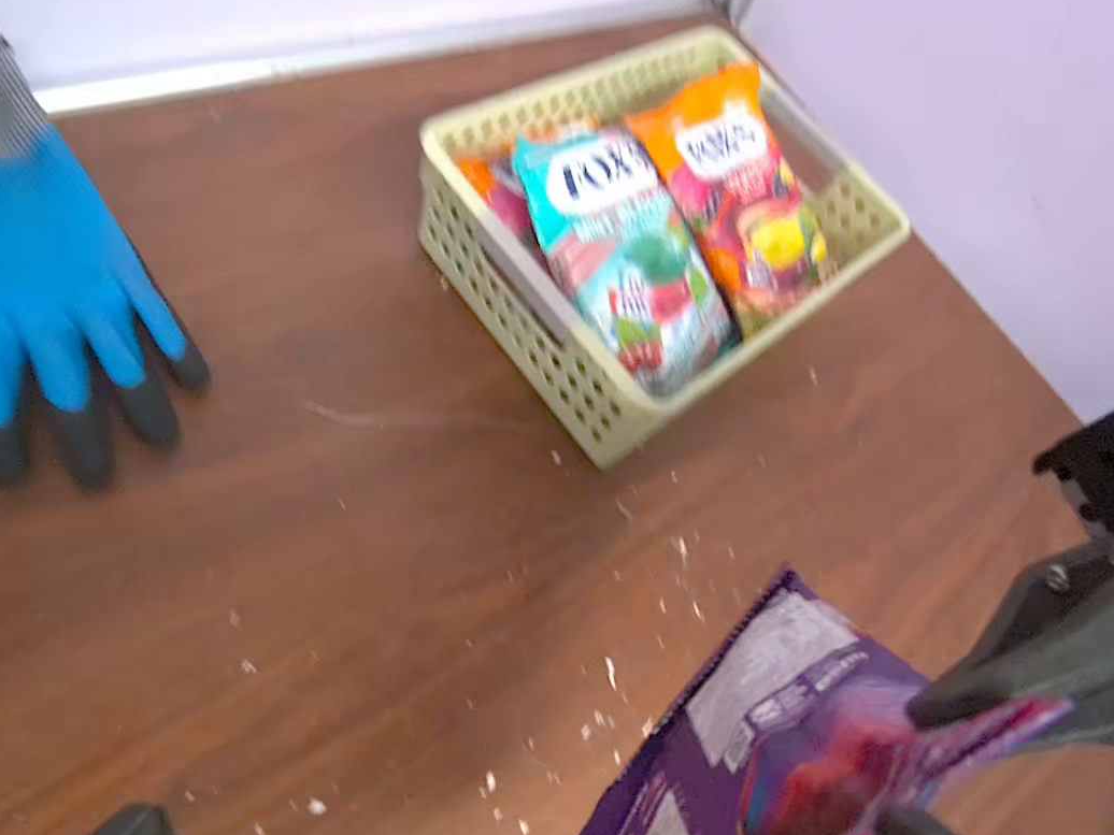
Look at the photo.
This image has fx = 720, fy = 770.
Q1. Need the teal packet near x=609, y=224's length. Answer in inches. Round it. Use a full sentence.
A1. End to end, the teal packet near x=609, y=224 spans about 6 inches.

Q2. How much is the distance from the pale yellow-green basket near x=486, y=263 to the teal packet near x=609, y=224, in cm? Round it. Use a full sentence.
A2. The distance of the pale yellow-green basket near x=486, y=263 from the teal packet near x=609, y=224 is about 7 centimeters.

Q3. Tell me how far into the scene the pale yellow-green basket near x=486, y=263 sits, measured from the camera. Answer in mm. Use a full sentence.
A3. Relative to the camera, the pale yellow-green basket near x=486, y=263 sits at a depth of 429 millimeters.

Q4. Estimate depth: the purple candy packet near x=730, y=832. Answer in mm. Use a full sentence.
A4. The range from the camera to the purple candy packet near x=730, y=832 is 181 millimeters.

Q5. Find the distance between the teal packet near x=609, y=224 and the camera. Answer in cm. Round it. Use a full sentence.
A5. The teal packet near x=609, y=224 lies at roughly 42 centimeters from the camera.

